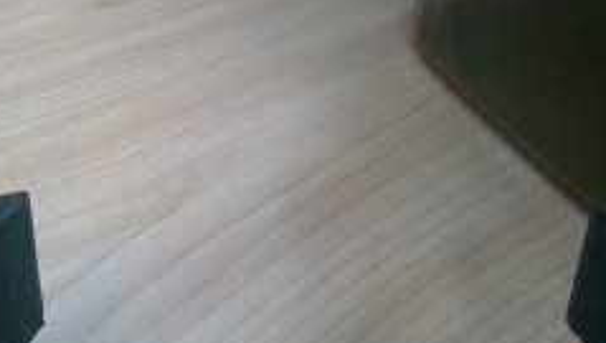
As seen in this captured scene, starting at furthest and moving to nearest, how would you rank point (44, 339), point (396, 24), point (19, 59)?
point (396, 24), point (19, 59), point (44, 339)

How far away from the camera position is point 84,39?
0.189 m

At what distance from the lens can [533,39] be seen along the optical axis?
161 millimetres

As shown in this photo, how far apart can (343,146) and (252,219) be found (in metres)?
0.039

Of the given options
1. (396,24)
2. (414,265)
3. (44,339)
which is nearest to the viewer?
(44,339)

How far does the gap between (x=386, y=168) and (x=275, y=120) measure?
0.038 m

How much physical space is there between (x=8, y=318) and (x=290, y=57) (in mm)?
139

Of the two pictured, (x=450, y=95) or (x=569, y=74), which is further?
(x=450, y=95)

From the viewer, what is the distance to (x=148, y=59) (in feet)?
0.612

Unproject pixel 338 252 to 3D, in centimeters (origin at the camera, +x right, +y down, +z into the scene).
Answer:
(0.9, 2.2, 15.2)

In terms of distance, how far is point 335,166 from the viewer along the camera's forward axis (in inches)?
6.65

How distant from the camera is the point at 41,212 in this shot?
14.9 centimetres

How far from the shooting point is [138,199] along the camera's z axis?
154 millimetres

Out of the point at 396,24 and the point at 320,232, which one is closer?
the point at 320,232

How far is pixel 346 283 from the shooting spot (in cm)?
14.7

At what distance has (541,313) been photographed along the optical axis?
0.149 metres

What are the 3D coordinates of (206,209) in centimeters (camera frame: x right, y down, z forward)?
(-2.8, 1.1, 15.5)

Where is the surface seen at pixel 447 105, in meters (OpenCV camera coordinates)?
(0.047, -0.022, 0.188)

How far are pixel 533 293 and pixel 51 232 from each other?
132 millimetres

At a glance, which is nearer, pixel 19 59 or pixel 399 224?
pixel 399 224

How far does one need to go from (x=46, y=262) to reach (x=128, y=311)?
0.027 m

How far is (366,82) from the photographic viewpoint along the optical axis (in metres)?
0.191

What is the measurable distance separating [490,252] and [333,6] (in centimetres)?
10.8
